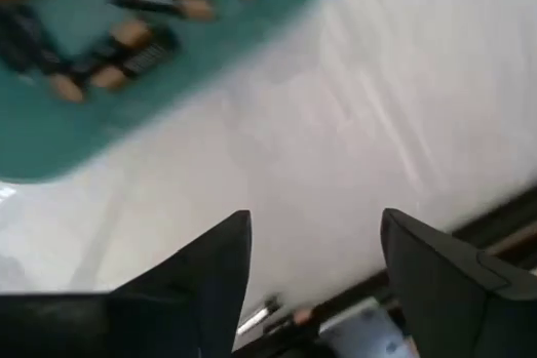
[INFO] the green tray at 31,135 left-right relation to gripper: Left.
[INFO] the green tray at 31,135 depth: 0.177 m.
